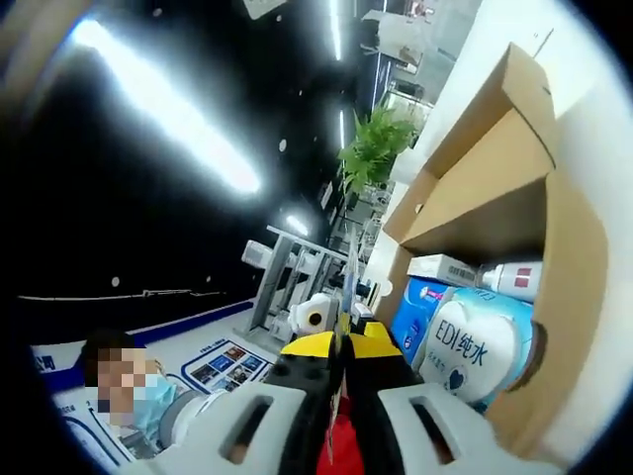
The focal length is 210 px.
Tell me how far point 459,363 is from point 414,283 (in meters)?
0.184

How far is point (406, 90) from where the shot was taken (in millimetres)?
3411

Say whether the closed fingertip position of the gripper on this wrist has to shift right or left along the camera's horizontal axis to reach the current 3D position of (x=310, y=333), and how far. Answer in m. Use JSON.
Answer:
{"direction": "left", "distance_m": 0.047}

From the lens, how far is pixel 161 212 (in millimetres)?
1686

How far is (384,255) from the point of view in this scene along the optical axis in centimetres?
104.3

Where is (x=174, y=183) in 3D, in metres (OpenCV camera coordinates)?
(-1.698, -0.616, 1.711)

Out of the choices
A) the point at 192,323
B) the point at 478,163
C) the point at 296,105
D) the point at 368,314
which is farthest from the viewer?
the point at 296,105

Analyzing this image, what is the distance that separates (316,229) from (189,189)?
3.481 metres

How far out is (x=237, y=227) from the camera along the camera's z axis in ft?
9.828

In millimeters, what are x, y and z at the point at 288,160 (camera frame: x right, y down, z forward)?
(-777, -1415, 3444)

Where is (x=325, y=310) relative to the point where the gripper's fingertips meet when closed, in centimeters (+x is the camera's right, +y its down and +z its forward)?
(-2.1, 5.5, 19.2)

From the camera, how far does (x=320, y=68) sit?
2857mm

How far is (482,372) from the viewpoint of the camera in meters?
0.077

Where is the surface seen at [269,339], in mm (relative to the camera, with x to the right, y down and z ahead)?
(-918, 1453, 2712)

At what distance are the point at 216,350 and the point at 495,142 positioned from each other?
266.8 cm

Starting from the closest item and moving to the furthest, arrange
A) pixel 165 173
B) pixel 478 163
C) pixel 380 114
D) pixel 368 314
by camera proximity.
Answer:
1. pixel 478 163
2. pixel 368 314
3. pixel 380 114
4. pixel 165 173

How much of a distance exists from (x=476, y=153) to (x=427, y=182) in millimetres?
145

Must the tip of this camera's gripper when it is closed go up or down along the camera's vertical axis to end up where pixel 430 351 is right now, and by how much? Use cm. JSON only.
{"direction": "down", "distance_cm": 4.1}

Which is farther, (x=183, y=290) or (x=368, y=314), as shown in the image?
(x=183, y=290)

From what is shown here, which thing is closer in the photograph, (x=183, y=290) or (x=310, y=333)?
(x=310, y=333)

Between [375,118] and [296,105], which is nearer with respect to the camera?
[375,118]

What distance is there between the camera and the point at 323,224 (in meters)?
5.305

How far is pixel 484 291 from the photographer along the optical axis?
0.471 ft

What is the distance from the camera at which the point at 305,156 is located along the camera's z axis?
382.0 centimetres

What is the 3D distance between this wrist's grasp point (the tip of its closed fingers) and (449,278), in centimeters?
13.5

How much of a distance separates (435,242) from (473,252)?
0.159 feet

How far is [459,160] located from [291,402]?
337mm
